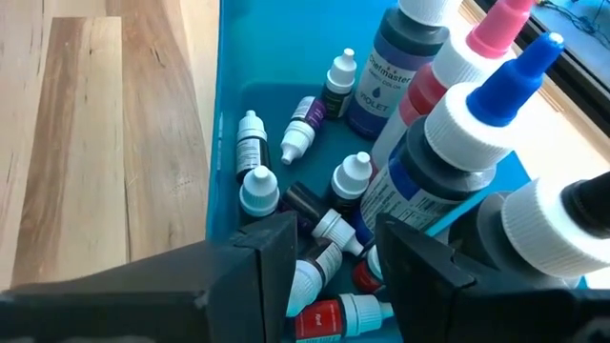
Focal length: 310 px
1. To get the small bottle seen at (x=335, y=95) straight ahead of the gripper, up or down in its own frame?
up
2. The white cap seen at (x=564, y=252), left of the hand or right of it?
right
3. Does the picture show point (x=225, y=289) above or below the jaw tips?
below
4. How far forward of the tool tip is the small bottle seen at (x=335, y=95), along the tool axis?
10.3 centimeters
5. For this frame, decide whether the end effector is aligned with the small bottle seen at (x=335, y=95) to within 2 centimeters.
nope
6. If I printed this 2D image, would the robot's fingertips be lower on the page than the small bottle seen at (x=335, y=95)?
yep
